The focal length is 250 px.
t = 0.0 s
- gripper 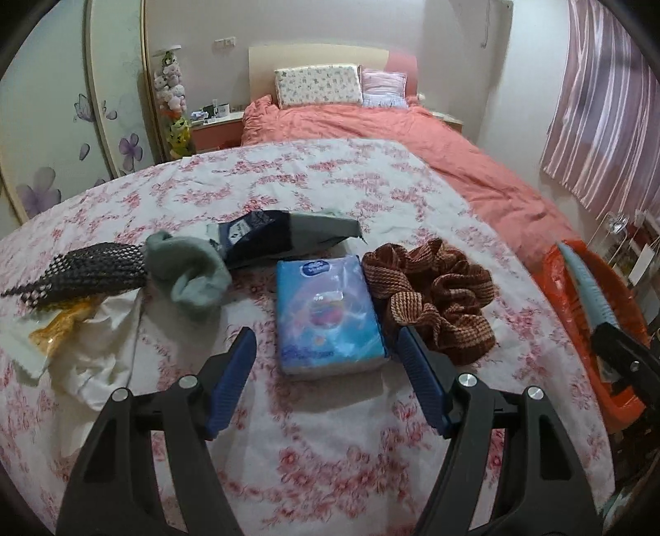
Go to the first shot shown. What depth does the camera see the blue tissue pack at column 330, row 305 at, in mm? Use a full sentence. The distance from the camera to the blue tissue pack at column 330, row 305 is 136 mm.
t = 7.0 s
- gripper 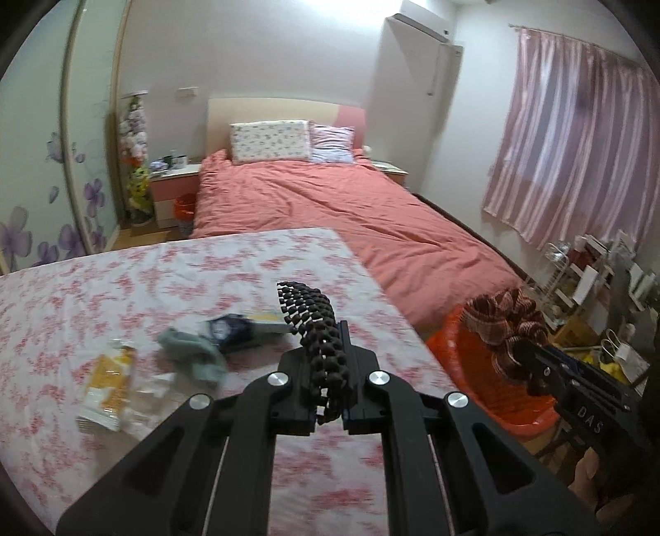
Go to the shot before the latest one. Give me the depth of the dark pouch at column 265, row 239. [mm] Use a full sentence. From the lens, the dark pouch at column 265, row 239 is about 157 mm away.
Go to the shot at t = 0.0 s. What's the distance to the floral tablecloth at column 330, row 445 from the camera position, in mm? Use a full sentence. From where the picture was taken, the floral tablecloth at column 330, row 445 is about 101 mm away.
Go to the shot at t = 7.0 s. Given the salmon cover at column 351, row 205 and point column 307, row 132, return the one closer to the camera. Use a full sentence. Comparing the salmon cover at column 351, row 205 with point column 307, row 132, the nearer to the camera is the salmon cover at column 351, row 205.
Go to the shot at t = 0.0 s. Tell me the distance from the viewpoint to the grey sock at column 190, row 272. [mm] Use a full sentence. In camera coordinates, the grey sock at column 190, row 272 has a depth of 128 mm.
